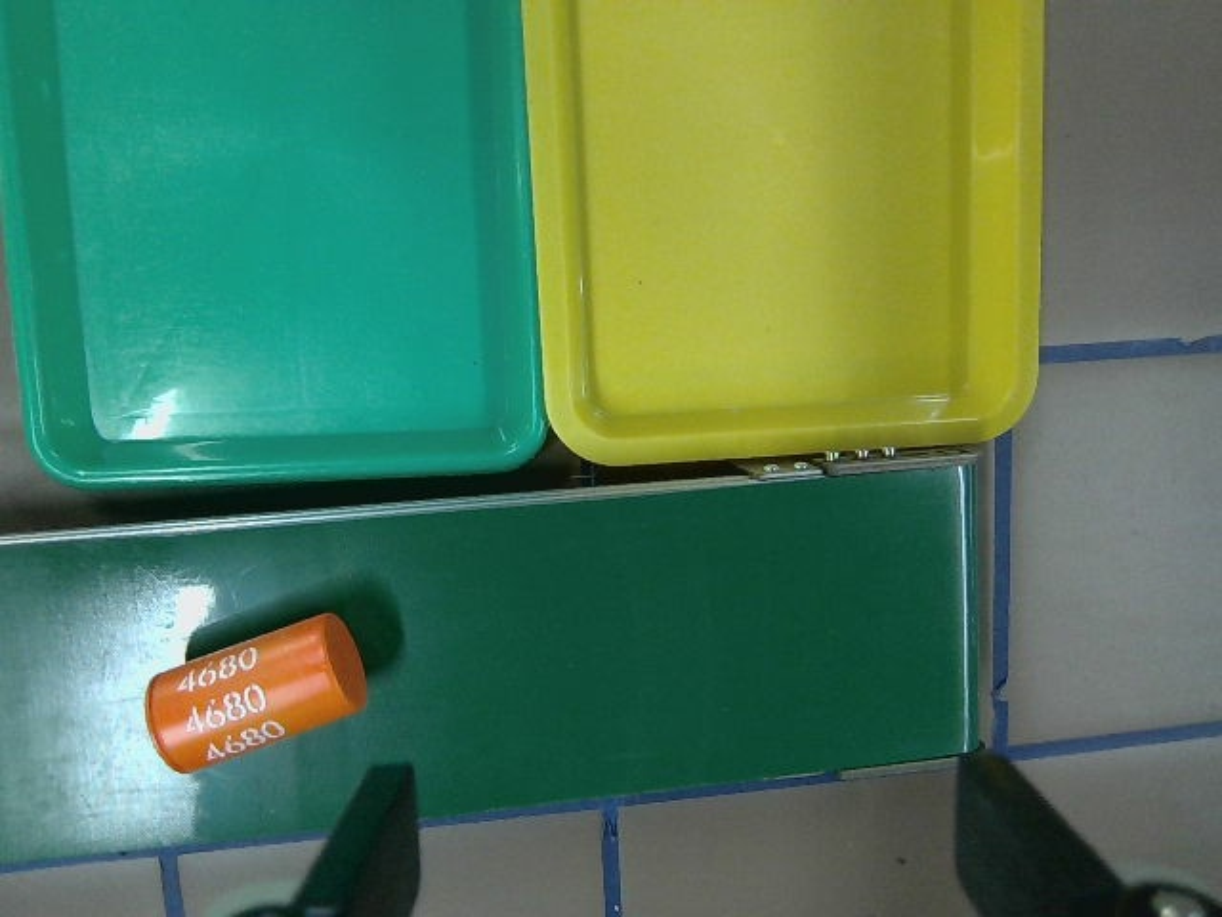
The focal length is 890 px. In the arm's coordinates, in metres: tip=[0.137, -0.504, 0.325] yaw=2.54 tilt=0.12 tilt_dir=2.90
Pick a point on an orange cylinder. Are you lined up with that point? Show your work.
Orange cylinder: at (239, 698)
Going straight down, the gripper lands at: (582, 545)
Offset right in the image ≈ -0.153 m
Offset up in the image ≈ -0.059 m
Image right, in the arm's axes = (cos(yaw), sin(yaw)) = (cos(2.54), sin(2.54)) = (-0.824, 0.566)
Image up, in the arm's axes = (-sin(yaw), cos(yaw)) = (-0.566, -0.824)
Move = offset right × image right + offset up × image up = -0.153 × (-0.824, 0.566) + (-0.059) × (-0.566, -0.824) = (0.159, -0.038) m
New position = tip + move = (0.137, -0.504) + (0.159, -0.038) = (0.296, -0.542) m
Distance to move = √(0.159² + (-0.038)²) = 0.163 m
Lined up (within 0.02 m)? 0.163 ≥ 0.02, so no
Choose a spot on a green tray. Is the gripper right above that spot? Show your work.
Green tray: at (270, 247)
Going straight down, the gripper lands at: (582, 545)
Offset right in the image ≈ -0.150 m
Offset up in the image ≈ 0.148 m
Image right, in the arm's axes = (cos(yaw), sin(yaw)) = (cos(2.54), sin(2.54)) = (-0.824, 0.566)
Image up, in the arm's axes = (-sin(yaw), cos(yaw)) = (-0.566, -0.824)
Move = offset right × image right + offset up × image up = -0.150 × (-0.824, 0.566) + 0.148 × (-0.566, -0.824) = (0.040, -0.207) m
New position = tip + move = (0.137, -0.504) + (0.040, -0.207) = (0.177, -0.711) m
Distance to move = √(0.040² + (-0.207)²) = 0.211 m
Lined up (within 0.02 m)? 0.211 ≥ 0.02, so no
